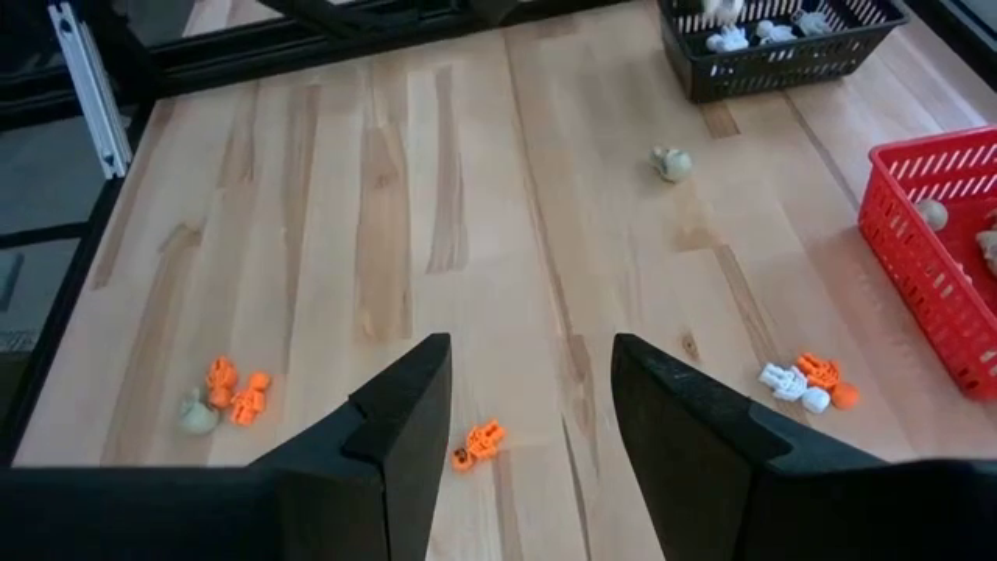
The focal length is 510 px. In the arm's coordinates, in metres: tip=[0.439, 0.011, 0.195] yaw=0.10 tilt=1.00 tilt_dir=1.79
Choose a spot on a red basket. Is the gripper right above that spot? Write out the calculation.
Red basket: at (940, 169)
Where the gripper would land: (582, 526)
Error right in the picture ≈ 0.235 m
Error up in the picture ≈ 0.182 m
Picture right, in the arm's axes = (cos(yaw), sin(yaw)) = (cos(0.10), sin(0.10)) = (0.995, 0.100)
Picture up, in the arm's axes = (-sin(yaw), cos(yaw)) = (-0.100, 0.995)
Move = error right × picture right + error up × picture up = 0.235 × (0.995, 0.100) + 0.182 × (-0.100, 0.995) = (0.216, 0.205) m
Goal = tip + move = (0.439, 0.011) + (0.216, 0.205) = (0.655, 0.216) m
Distance to move = √(0.216² + 0.205²) = 0.298 m
Lined up (within 0.02 m)? 0.298 ≥ 0.02, so no
